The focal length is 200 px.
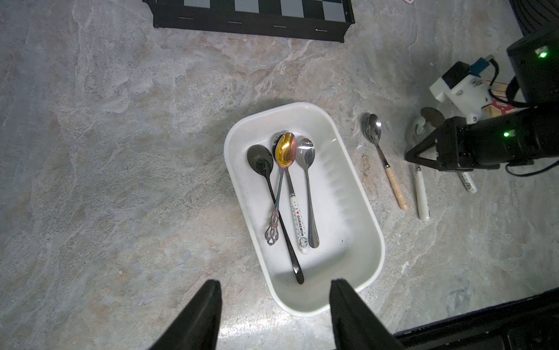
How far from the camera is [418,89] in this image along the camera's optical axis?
41.6 cm

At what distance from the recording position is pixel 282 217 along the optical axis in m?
0.307

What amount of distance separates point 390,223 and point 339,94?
0.241 m

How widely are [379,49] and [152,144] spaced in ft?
1.577

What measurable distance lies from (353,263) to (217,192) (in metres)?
0.227

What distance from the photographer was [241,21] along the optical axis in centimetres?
34.2

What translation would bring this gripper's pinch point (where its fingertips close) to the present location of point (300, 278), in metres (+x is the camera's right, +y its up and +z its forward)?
(0.036, -0.089, 0.194)

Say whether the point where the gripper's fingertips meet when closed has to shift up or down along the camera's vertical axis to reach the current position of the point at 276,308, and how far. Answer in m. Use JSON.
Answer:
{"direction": "down", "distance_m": 0.125}

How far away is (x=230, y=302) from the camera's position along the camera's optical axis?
27.2 centimetres

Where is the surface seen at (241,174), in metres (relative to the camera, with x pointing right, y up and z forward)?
(-0.055, 0.004, 0.309)

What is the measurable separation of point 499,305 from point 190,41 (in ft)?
2.291

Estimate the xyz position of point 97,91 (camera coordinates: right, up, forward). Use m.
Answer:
(-0.274, 0.124, 0.300)

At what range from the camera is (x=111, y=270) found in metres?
0.256

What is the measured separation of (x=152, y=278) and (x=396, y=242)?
0.377m

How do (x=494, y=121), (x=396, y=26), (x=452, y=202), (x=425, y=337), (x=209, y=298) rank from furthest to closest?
(x=396, y=26)
(x=452, y=202)
(x=425, y=337)
(x=494, y=121)
(x=209, y=298)

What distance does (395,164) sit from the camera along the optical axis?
0.366 m

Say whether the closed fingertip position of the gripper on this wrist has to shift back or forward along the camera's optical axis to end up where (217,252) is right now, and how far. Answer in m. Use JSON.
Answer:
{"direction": "forward", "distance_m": 0.187}

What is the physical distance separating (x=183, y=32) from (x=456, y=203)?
1.899 ft

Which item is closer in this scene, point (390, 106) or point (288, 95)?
point (288, 95)

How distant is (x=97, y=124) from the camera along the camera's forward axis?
0.952 feet

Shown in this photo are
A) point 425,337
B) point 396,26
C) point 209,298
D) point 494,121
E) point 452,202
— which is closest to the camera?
point 209,298

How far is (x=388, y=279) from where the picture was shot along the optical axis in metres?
0.319

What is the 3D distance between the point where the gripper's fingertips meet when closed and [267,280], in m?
0.146

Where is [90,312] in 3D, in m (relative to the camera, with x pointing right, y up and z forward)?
(-0.233, -0.158, 0.244)

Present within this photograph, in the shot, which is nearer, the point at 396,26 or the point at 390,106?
the point at 390,106

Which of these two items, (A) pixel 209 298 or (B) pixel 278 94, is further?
(B) pixel 278 94

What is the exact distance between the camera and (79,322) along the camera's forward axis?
24.0cm
